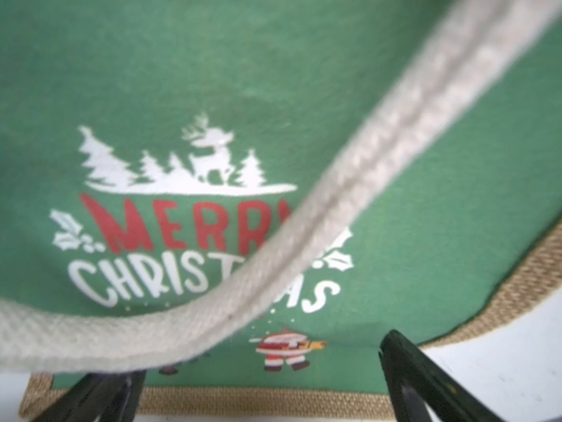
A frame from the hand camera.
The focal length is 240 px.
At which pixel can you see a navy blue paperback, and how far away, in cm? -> This image doesn't seem to have a navy blue paperback in it.
How far does the canvas bag at (183, 92) sit from the spot at pixel (231, 179)? Reply in plain English. -> About 2.2 cm apart.
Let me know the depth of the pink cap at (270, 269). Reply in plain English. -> I don't see any pink cap in this image.
